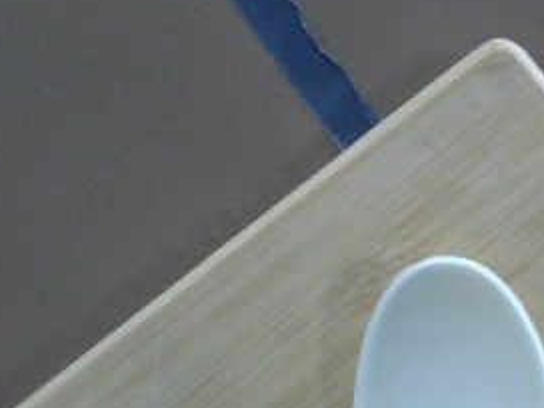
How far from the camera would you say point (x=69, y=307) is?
Approximately 17.6 cm
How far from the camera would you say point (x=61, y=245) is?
Approximately 17.7 cm
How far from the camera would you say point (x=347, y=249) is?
Approximately 15.6 cm
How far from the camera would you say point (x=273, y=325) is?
Approximately 15.6 cm
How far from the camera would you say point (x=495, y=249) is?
Approximately 15.4 cm
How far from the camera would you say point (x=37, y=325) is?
Approximately 17.6 cm
